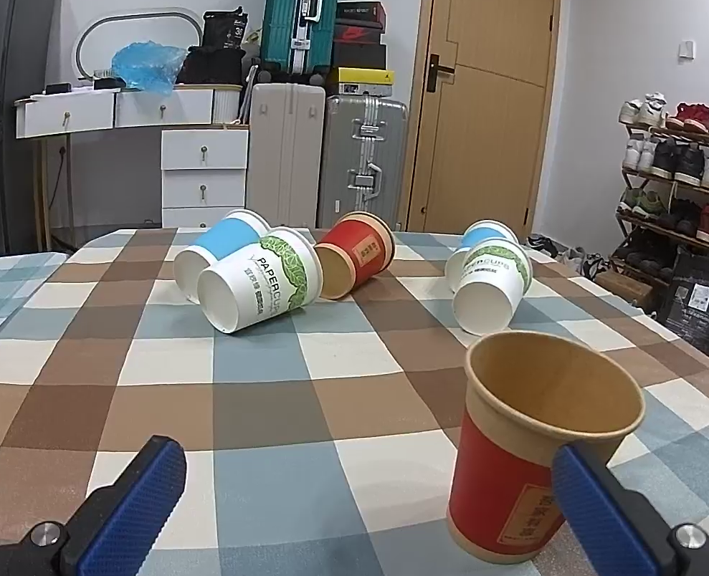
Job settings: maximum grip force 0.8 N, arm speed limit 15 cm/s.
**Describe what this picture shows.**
Paper cups are scattered on a checked tablecloth in a room, with gripper fingers at the bottom edge and luggage, white drawers and a wooden door behind.

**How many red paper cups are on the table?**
Two red cups

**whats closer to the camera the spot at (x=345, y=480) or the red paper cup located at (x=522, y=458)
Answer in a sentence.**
The closer one is the red paper cup located at (x=522, y=458).

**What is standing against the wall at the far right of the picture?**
It is a rack filled with shoes.

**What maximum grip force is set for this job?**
The maximum grip force is 0.8 N.

